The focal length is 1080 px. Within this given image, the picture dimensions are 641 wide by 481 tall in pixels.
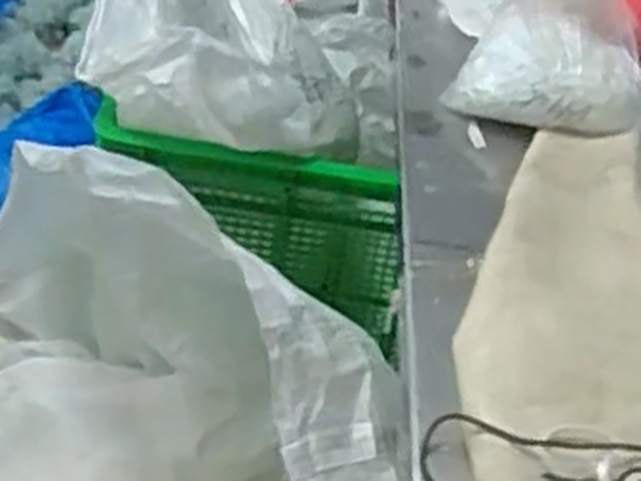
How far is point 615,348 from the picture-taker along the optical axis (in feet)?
2.94

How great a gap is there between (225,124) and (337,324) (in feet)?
0.97

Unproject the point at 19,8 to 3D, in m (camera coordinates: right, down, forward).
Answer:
(-0.560, -0.433, 2.029)

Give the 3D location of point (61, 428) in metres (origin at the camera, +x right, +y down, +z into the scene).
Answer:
(-0.371, 0.271, 1.559)

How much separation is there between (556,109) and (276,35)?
43.8 cm

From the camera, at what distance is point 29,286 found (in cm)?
166.1

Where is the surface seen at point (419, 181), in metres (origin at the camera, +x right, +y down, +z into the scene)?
(0.099, -0.059, 1.073)

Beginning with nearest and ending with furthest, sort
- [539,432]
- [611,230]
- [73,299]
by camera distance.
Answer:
[539,432], [611,230], [73,299]

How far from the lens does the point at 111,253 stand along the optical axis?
122.7 centimetres

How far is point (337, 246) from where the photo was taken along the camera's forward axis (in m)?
1.44

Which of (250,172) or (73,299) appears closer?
(250,172)

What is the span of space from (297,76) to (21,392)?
638mm

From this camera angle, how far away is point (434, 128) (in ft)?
3.71

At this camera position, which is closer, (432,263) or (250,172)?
(432,263)

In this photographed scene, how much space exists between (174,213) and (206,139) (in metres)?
0.18

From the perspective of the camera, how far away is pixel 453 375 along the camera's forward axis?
85.5cm

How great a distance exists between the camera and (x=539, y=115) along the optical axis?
3.657 ft

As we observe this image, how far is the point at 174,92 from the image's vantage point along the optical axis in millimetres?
1263

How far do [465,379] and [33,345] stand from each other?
0.97 m

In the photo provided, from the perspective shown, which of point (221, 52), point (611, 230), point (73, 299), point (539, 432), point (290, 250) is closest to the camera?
point (539, 432)

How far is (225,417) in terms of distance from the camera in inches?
53.16

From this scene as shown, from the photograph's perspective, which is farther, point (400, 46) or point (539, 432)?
point (400, 46)

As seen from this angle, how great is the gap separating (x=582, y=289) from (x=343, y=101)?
1.745 feet
